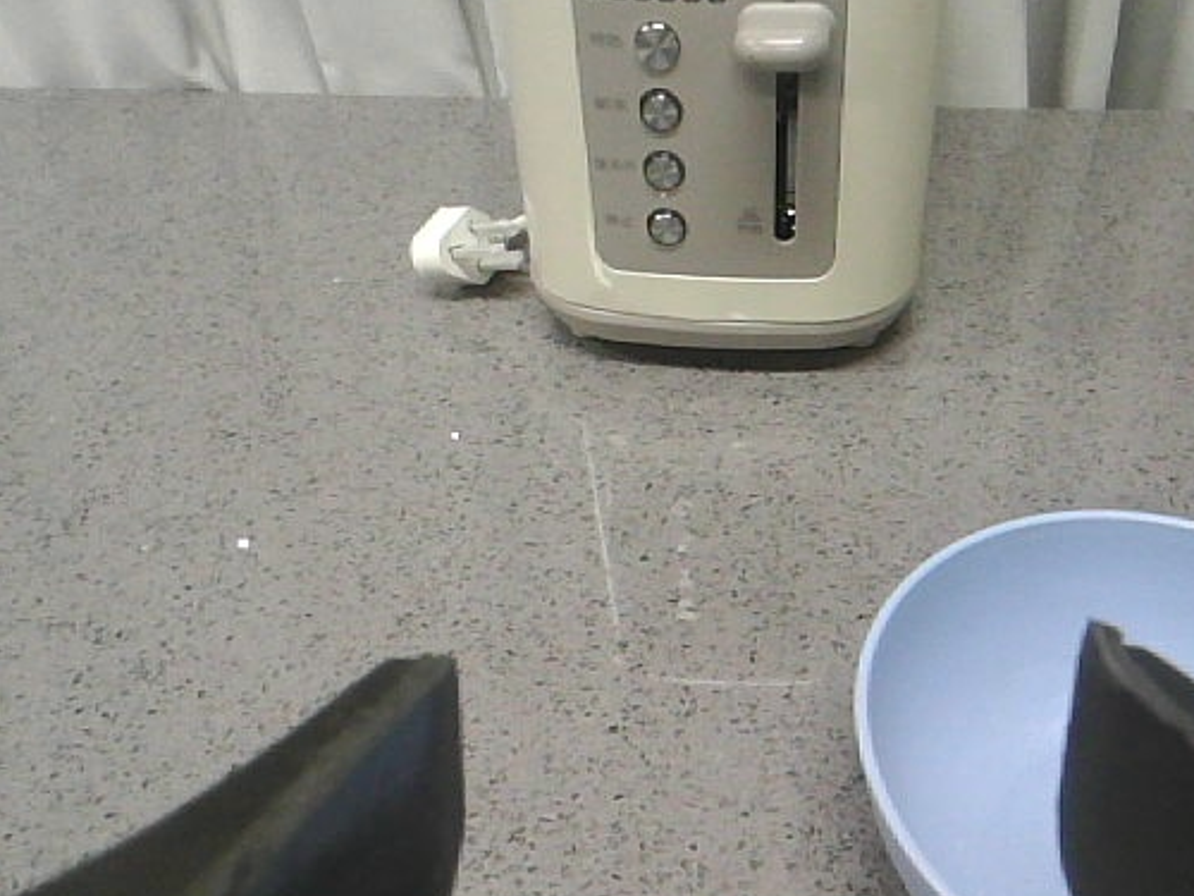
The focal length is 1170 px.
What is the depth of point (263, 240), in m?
0.524
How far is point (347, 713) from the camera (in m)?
0.093
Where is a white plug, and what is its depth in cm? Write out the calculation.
Location: (462, 244)
Endpoints: (469, 209), (469, 283)
Apparent span = 283 − 209 = 74 px
Actual span ≈ 3.0 cm
Distance = focal length × actual span / apparent span = 1170 × 3.0 / 74 = 47.4 cm
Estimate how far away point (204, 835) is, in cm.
7.5
